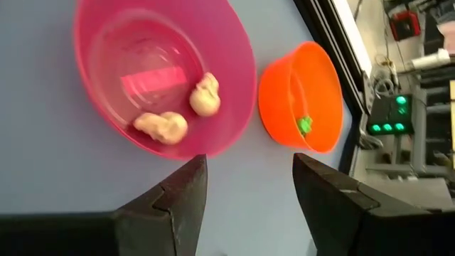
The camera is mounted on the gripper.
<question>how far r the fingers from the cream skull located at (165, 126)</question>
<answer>6.8 cm</answer>
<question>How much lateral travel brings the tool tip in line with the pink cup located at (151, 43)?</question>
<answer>Left: 6.5 cm</answer>
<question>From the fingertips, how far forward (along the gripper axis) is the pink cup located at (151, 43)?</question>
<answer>8.2 cm</answer>
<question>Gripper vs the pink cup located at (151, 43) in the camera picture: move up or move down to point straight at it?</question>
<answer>Up</answer>
